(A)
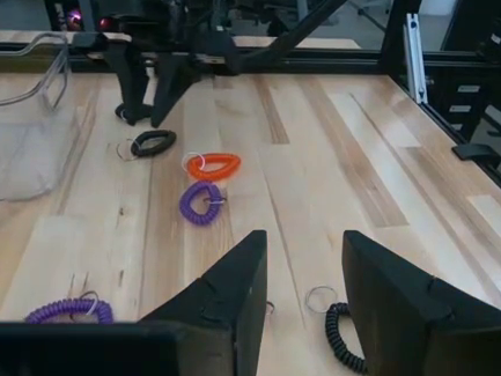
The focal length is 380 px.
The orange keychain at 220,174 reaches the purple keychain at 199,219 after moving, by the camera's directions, 0.5 inches left, 1.8 inches down and 2.1 inches back.
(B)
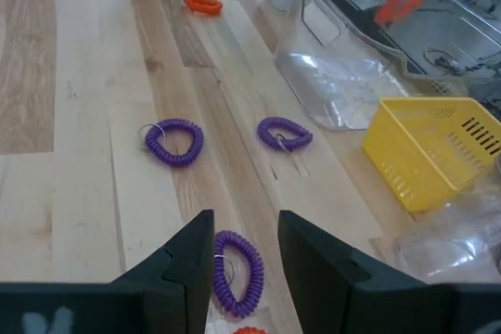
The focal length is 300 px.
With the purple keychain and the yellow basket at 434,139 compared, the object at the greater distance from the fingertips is the yellow basket.
